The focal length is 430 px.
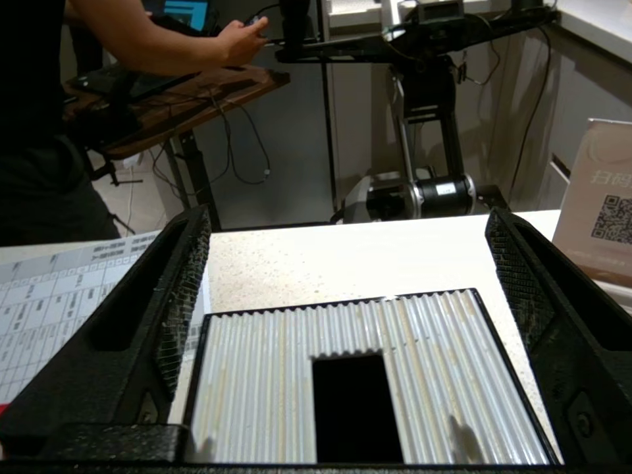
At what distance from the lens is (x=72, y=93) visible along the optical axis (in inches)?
40.60

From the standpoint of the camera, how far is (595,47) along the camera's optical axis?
1.079 meters

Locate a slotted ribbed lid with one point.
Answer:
(366,382)

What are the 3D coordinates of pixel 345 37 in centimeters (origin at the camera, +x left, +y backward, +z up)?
(-10.1, -147.7, 68.2)

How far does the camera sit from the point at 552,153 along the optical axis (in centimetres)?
133.6

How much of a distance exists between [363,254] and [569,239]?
0.628ft

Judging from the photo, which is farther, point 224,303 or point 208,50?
point 208,50

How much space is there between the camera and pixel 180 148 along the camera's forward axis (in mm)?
1238

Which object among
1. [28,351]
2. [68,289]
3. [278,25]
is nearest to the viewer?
[28,351]

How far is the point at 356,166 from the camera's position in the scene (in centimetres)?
180.0

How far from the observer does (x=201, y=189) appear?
133.3 cm

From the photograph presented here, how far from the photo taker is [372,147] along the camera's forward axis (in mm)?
1750

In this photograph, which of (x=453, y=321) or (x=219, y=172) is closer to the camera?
(x=453, y=321)

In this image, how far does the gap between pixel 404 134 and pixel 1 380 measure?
1.119 m

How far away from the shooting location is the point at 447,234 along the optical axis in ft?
1.553

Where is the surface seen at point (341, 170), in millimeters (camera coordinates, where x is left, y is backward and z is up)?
(-108, -1814, 279)

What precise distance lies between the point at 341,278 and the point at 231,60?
677 mm

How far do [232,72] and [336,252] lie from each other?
85.3cm
